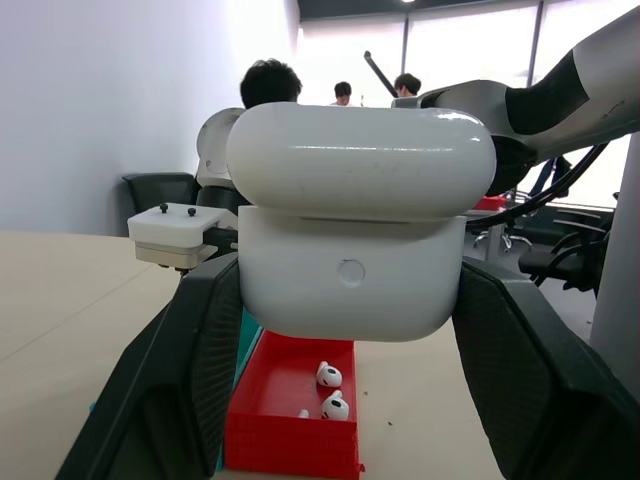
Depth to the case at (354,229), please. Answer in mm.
roughly 83 mm
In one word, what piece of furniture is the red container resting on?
Table
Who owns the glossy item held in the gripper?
The photo doesn't show who owns it, so I can't tell.
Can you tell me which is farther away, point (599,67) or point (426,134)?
point (599,67)
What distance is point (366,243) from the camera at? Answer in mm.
roughly 83 mm
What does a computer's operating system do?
It manages the computer's hardware and lets other programs run on it.
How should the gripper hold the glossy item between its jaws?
Grip it gently but firmly by its sides, so that it neither slips nor gets scratched.
